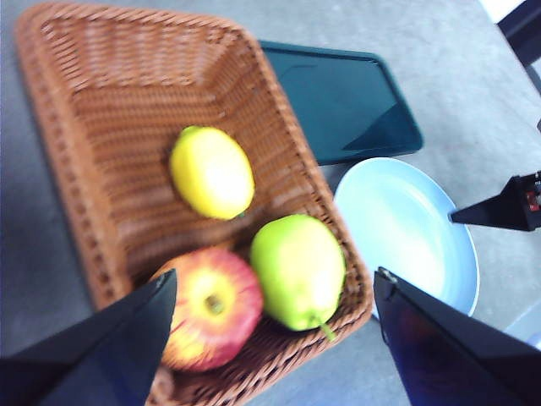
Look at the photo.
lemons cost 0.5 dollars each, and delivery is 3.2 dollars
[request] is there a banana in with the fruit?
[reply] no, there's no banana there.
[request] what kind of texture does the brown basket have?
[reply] a woven, wicker-like texture
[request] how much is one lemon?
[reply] 0.5 dollars
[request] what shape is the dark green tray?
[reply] rectangular with rounded corners
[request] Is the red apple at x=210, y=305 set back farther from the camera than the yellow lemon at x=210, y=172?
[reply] No.
